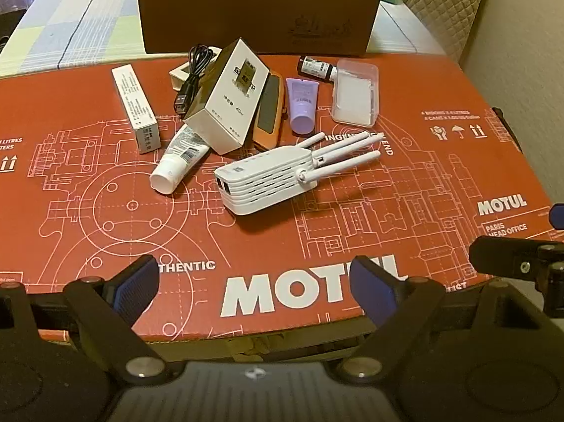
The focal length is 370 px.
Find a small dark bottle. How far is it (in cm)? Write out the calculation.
Pixel: (316, 68)
Edges: (297, 64), (332, 73)
Size in pixels = √((332 - 297)² + (73 - 64)²) = 36 px
Physical size ≈ 5.1 cm
Depth = focal length · physical size / size in pixels = 370 · 5.1 / 36 = 52.4 cm
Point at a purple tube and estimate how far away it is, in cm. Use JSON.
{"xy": [302, 104], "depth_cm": 43.1}
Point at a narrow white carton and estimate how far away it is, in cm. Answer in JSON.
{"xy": [135, 107], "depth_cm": 39.6}
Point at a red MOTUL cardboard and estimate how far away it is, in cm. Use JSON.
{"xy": [65, 214], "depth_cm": 34.6}
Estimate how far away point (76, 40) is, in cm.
54.5
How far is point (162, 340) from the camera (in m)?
0.281
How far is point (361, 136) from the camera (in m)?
0.405
